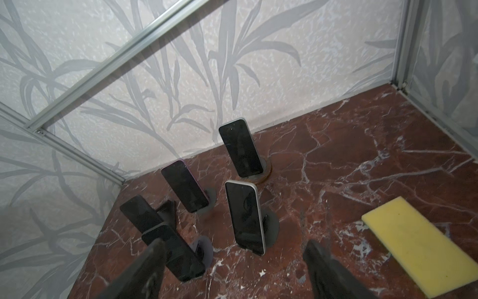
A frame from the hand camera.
Question: If the yellow sponge were nudged slightly to the left in the image, would the gap between it and the phone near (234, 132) in the photo shrink?
Answer: Yes.

Question: Scanning the photo from top to bottom, which of the yellow sponge or the phone would you reach last?
Answer: The yellow sponge.

Question: If the phone got shoved toward the yellow sponge, would it move to the right from the camera's view?
Answer: Yes.

Question: A rope from the camera is just long enough to reach the yellow sponge. Would it reach the phone too?
Answer: No.

Question: If a lamp at the camera lit two equally pale objects, which would get less light, the phone or the yellow sponge?
Answer: The phone.

